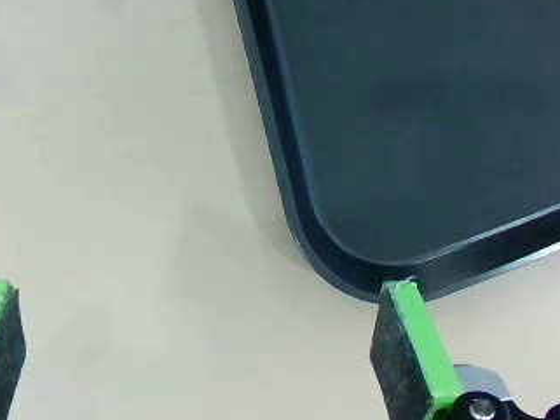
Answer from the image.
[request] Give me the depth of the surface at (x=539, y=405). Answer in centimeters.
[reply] 33.6 cm
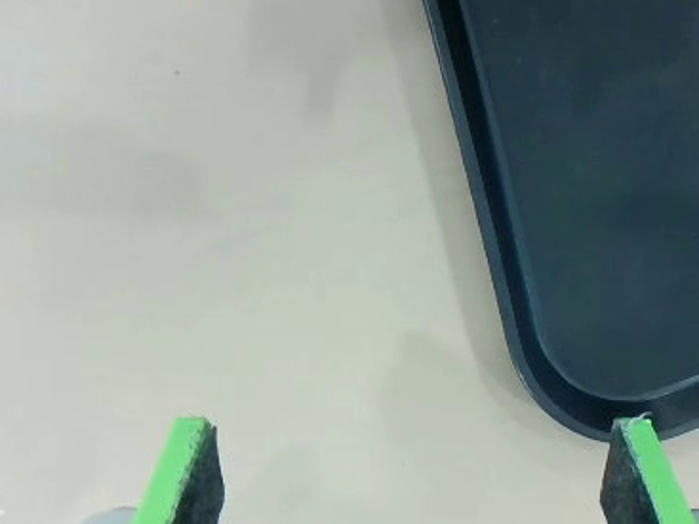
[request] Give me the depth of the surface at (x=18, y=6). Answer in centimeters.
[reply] 23.5 cm
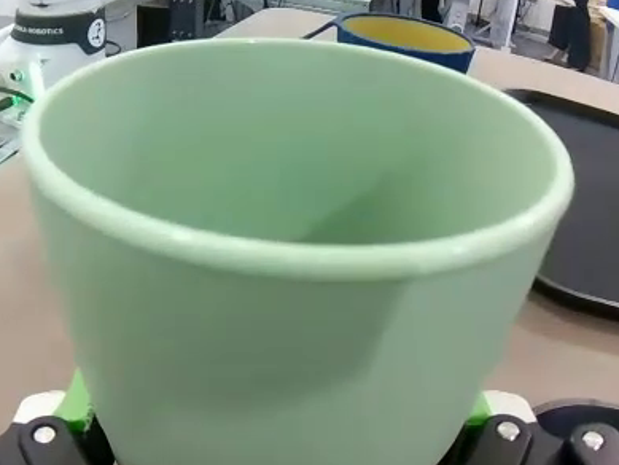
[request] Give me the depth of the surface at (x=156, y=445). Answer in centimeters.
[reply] 7.7 cm
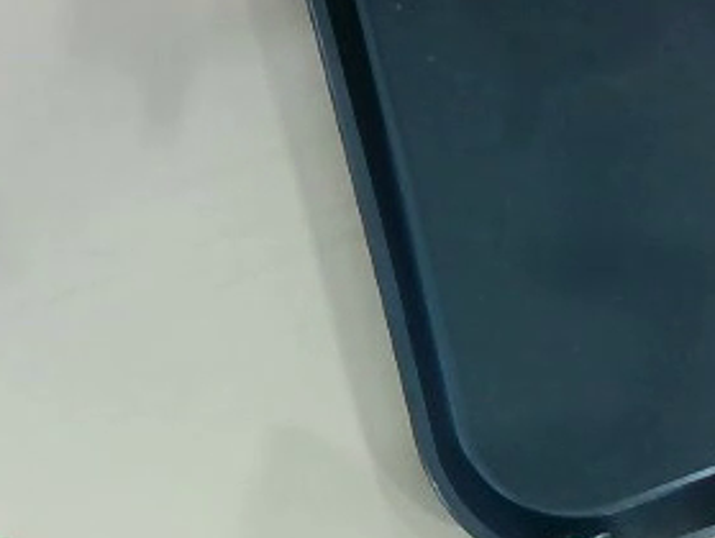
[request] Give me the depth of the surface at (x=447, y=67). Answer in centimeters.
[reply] 24.9 cm
